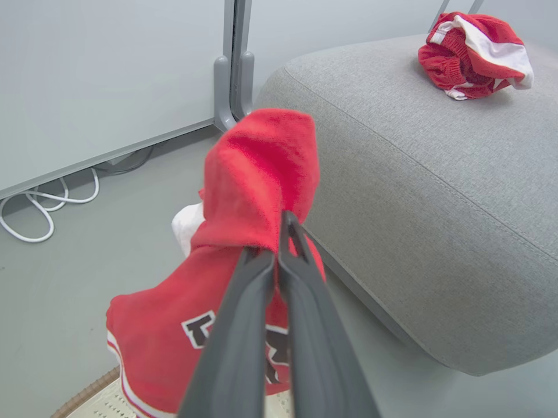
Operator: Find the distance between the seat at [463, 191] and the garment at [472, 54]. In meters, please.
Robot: About 0.199 m
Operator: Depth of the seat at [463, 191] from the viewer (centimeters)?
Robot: About 31.3 cm
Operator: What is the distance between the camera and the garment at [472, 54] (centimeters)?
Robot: About 35.9 cm
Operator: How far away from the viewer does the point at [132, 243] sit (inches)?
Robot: About 22.9 in
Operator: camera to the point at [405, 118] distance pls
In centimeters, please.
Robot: About 36.6 cm
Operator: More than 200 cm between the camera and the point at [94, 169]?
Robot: No
